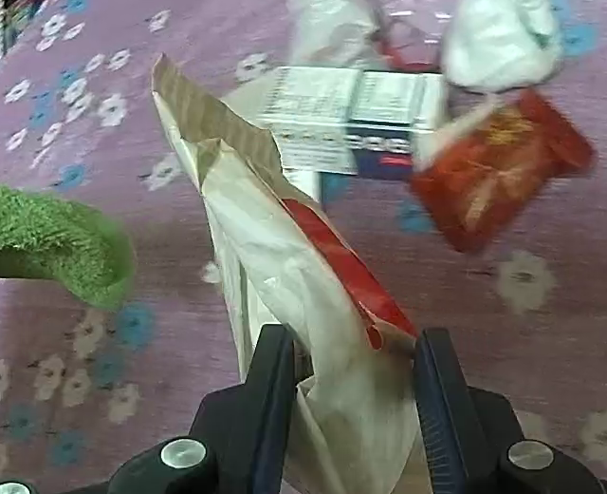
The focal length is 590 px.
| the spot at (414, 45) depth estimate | 282 mm. |
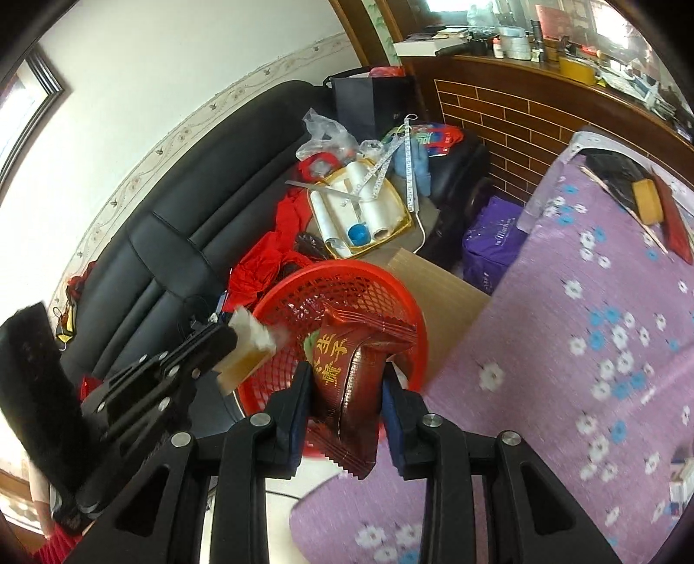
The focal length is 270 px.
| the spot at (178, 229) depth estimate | 829 mm. |
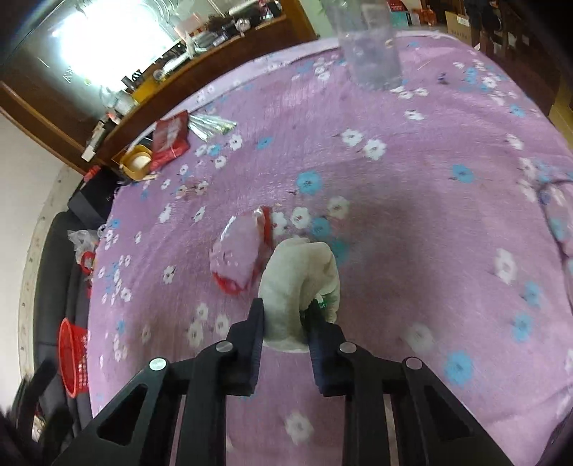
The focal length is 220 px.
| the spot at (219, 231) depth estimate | 229 mm. |
